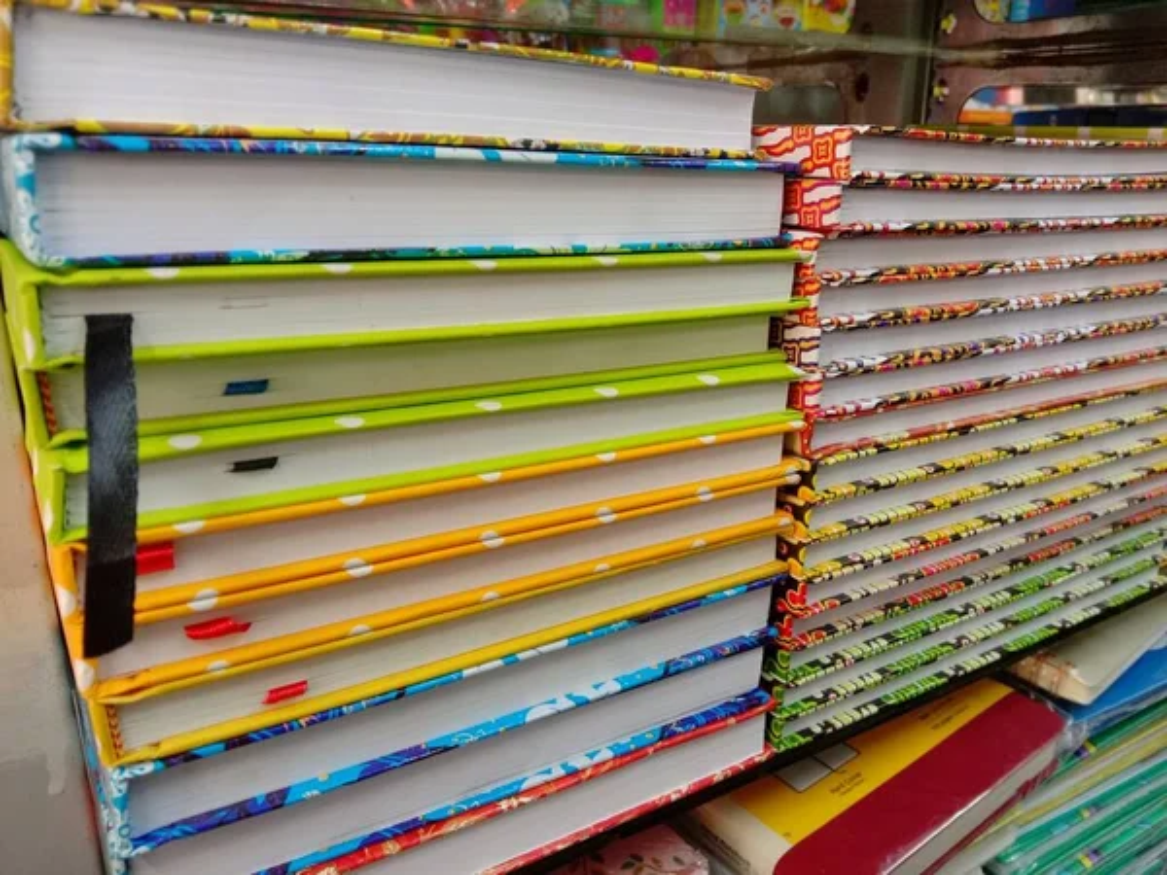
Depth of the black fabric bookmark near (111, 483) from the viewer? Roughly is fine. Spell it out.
twenty-two centimetres

